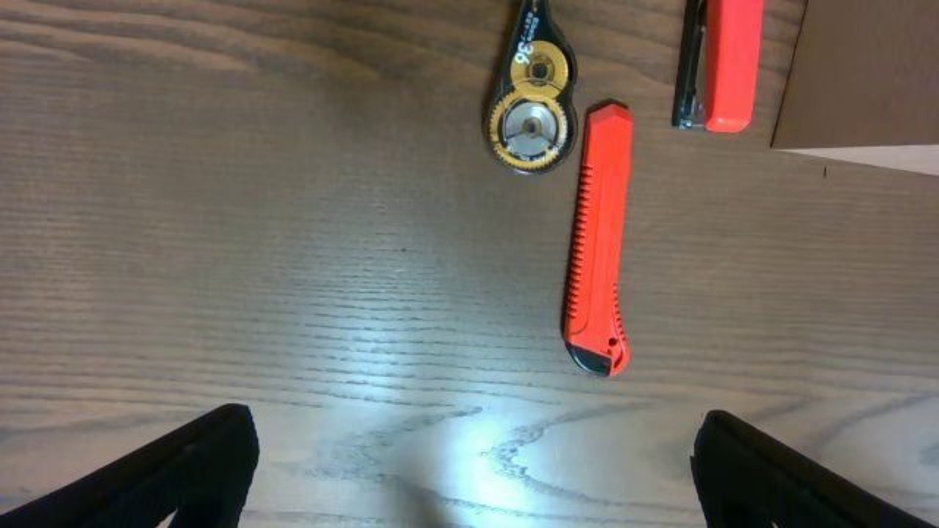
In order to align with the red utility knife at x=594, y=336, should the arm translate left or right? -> Right
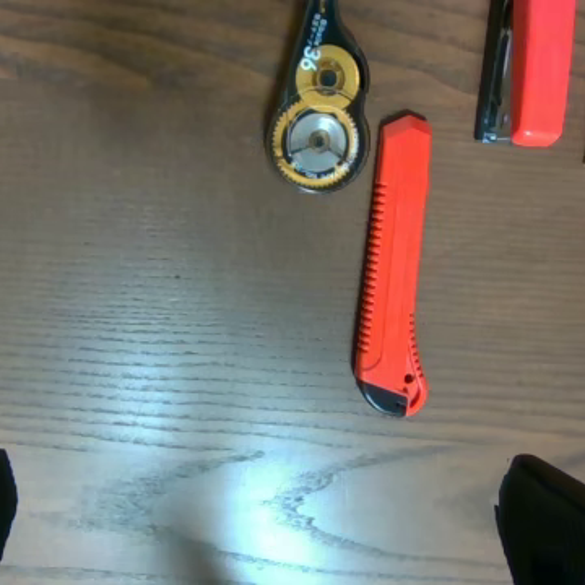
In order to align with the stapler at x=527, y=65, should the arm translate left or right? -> Right
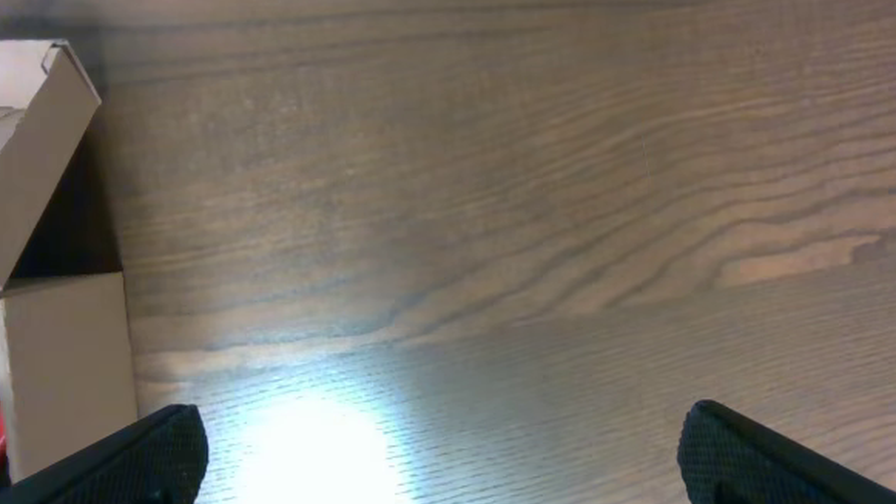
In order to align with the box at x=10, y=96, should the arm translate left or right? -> Left
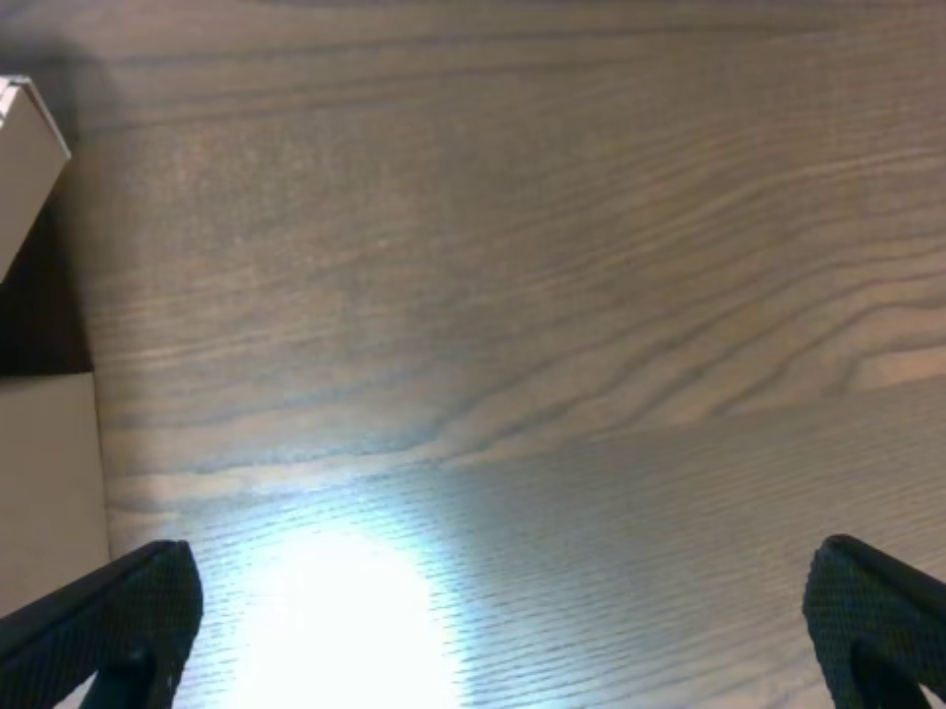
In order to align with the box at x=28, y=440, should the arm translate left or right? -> Left
